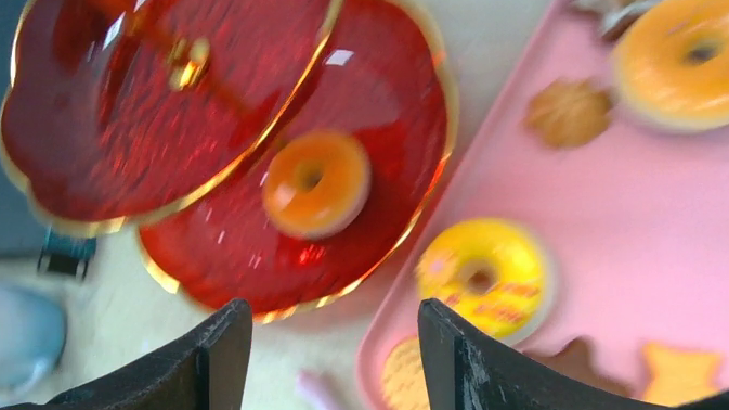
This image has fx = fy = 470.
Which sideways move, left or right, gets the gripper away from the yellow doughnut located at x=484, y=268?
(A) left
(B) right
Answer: (A) left
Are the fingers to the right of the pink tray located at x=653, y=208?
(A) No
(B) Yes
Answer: (A) No
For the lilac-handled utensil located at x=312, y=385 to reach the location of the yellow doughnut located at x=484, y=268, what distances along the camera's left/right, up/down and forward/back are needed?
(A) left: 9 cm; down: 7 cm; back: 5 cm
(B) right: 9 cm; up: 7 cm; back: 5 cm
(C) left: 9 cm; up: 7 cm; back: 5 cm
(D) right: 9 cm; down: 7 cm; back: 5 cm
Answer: (B) right: 9 cm; up: 7 cm; back: 5 cm
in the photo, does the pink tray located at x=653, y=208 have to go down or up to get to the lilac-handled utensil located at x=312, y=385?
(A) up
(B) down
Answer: (B) down
